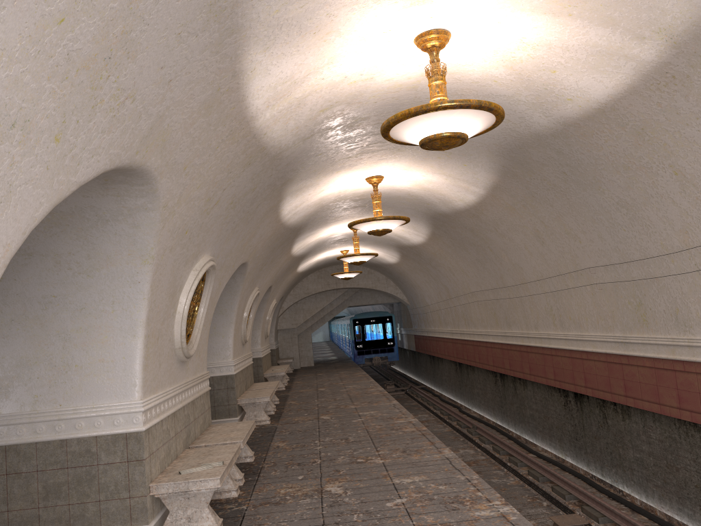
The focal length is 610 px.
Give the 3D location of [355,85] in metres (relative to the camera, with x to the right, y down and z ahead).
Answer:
(0.05, -1.67, 5.71)

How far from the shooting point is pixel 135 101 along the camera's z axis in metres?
3.32

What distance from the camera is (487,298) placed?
13.6 meters

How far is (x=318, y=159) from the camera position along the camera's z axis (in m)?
7.75

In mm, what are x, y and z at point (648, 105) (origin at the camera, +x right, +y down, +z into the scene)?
(2585, -1362, 5263)

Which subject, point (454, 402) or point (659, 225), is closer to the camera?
point (659, 225)

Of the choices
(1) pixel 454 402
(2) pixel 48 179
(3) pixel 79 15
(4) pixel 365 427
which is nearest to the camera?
(3) pixel 79 15

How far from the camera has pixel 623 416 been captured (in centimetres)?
841

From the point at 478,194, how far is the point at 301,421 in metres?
5.19

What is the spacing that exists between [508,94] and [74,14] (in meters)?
4.63

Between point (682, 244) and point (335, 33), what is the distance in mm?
4238

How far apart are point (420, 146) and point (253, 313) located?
9151 millimetres

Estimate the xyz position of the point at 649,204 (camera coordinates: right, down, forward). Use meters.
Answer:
(3.16, -0.62, 6.40)

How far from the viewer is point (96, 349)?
523 centimetres

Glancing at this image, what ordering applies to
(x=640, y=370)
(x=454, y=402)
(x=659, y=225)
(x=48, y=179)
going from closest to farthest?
(x=48, y=179)
(x=659, y=225)
(x=640, y=370)
(x=454, y=402)

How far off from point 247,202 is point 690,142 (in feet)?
15.1

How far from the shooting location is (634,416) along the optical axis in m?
8.10

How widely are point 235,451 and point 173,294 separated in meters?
1.77

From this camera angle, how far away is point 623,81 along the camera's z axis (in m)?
5.15

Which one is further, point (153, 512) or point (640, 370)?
point (640, 370)

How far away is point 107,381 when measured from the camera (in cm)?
523

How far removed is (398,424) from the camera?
9.94 meters

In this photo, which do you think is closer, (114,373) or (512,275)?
(114,373)
